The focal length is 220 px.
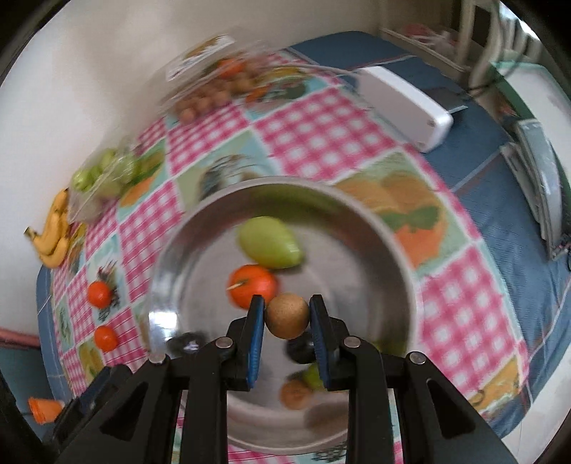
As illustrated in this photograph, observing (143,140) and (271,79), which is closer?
(271,79)

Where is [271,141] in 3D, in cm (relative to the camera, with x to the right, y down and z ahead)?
(-1.5, -11.5, 22.5)

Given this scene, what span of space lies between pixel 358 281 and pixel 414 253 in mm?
55

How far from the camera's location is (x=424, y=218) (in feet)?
0.54

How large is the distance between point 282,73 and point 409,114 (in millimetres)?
213

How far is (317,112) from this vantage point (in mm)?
221

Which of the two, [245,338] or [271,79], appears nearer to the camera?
[245,338]

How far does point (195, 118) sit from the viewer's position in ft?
0.90

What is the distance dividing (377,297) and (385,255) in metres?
0.04

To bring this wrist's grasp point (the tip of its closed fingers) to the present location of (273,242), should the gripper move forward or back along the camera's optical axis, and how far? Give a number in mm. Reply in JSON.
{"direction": "forward", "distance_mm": 31}

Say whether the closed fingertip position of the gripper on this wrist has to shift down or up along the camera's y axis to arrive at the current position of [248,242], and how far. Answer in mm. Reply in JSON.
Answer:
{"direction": "up", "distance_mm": 39}

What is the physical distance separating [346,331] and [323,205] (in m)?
0.10

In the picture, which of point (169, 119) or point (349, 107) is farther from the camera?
point (169, 119)

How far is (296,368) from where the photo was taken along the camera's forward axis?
0.529 ft

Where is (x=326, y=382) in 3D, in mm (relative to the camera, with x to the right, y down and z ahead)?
(15, 49, 66)

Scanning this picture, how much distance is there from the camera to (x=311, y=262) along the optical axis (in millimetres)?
181

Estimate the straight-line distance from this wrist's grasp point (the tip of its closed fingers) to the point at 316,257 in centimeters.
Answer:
6.3

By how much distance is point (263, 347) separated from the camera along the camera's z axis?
17.3cm

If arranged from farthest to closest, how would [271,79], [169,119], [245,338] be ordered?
[169,119] > [271,79] > [245,338]

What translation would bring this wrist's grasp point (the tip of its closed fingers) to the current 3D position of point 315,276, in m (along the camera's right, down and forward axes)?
(0.024, -0.011, 0.049)

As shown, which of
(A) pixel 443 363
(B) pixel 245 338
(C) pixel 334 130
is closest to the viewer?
(B) pixel 245 338

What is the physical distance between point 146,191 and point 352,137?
0.28 metres

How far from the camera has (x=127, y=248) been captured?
0.804 feet

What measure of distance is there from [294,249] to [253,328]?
82mm

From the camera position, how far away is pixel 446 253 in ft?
0.50

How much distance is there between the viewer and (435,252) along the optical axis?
0.16 metres

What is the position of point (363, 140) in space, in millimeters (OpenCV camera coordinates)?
(82, -109, 200)
